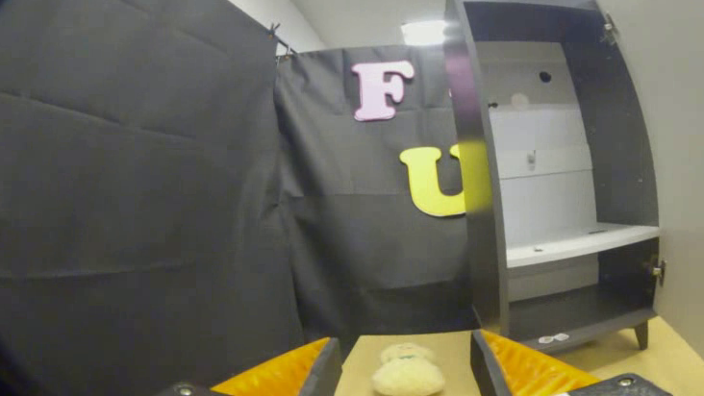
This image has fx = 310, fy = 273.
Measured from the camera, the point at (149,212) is 0.671m away.
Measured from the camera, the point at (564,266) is 0.638m away.
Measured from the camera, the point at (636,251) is 0.455m away.
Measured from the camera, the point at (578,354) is 0.499m away.
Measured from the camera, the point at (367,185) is 1.193m away.
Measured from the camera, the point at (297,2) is 2.279m away.
